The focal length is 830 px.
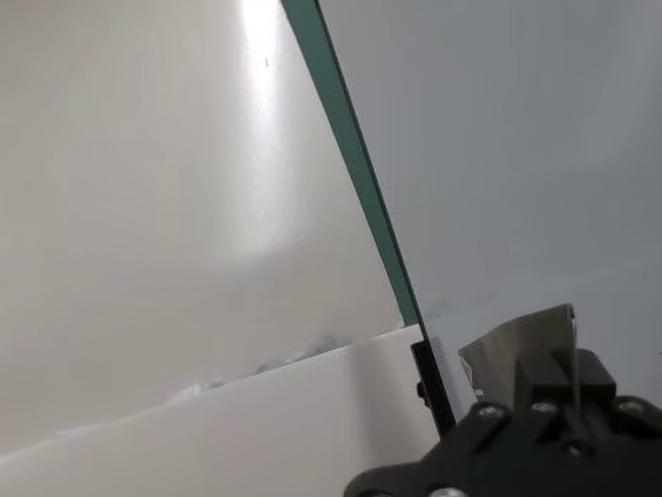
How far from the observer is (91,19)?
4.631ft

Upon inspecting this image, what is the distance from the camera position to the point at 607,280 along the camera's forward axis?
16.35 inches

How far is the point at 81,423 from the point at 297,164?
0.492 meters

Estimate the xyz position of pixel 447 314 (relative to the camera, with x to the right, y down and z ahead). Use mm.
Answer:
(103, 58, 733)

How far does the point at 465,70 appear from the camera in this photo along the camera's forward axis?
0.521 m

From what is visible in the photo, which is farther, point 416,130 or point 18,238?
point 18,238

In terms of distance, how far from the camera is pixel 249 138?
4.333 ft

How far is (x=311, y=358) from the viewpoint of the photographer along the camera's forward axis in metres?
1.047

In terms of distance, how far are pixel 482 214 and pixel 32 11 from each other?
43.74 inches

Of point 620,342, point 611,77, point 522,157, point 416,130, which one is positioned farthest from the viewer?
point 416,130

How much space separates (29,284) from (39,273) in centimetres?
2.1

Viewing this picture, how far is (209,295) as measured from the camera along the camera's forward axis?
121.6cm

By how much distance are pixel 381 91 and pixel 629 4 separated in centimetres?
40.9

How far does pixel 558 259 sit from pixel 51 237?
959 mm

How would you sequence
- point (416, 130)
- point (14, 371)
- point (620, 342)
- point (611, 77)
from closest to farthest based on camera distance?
point (611, 77) → point (620, 342) → point (416, 130) → point (14, 371)

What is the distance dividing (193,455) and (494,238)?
1.936ft

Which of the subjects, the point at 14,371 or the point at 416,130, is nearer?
the point at 416,130

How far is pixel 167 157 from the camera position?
130.8 cm

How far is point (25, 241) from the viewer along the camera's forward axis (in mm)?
1254

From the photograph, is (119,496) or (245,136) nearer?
(119,496)

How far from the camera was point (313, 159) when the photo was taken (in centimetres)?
130.7

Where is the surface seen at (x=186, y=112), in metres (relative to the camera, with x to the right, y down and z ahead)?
(-0.232, -0.219, 1.340)

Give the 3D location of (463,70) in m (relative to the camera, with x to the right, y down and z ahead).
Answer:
(0.083, -0.112, 0.524)
